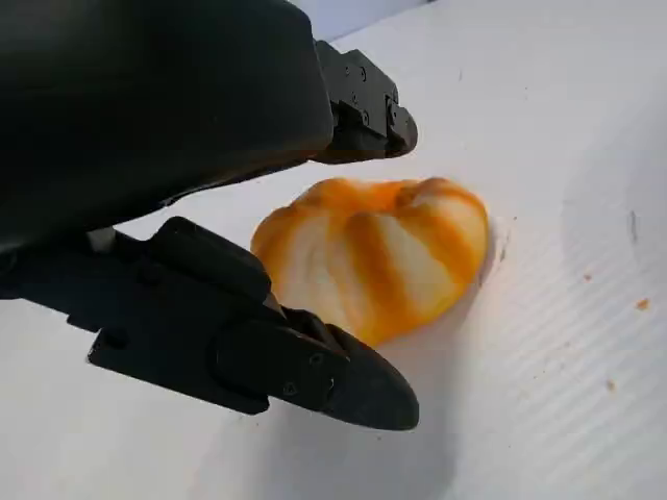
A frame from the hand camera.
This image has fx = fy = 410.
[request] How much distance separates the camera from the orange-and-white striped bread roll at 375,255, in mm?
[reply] Roughly 153 millimetres.
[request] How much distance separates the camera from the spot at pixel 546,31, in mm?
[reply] Roughly 270 millimetres.
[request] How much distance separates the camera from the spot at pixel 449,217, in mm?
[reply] Roughly 164 millimetres.
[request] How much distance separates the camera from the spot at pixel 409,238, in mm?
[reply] Roughly 157 millimetres.
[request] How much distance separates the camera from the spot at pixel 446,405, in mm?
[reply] Roughly 146 millimetres.
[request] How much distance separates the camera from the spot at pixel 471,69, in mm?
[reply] Roughly 284 millimetres.
